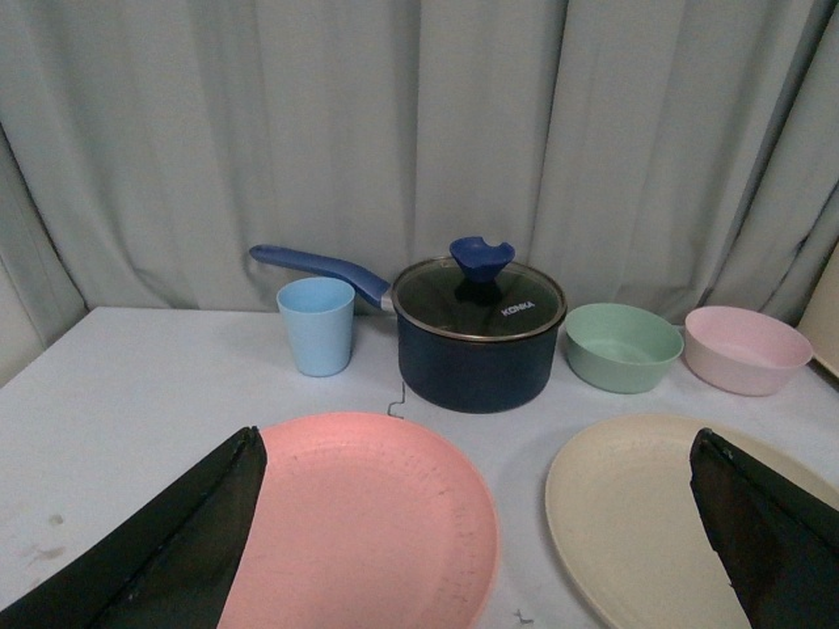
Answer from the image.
If an object sitting exactly at the photo's centre swapped places with the green bowl at (624, 347), which way would that object move, left or right?
[A] right
[B] left
Answer: [A] right
Which thirds line would the cream plate at (627, 531) have to cross the centre of the frame to reach: right or left?
[A] right
[B] left
Answer: [B] left
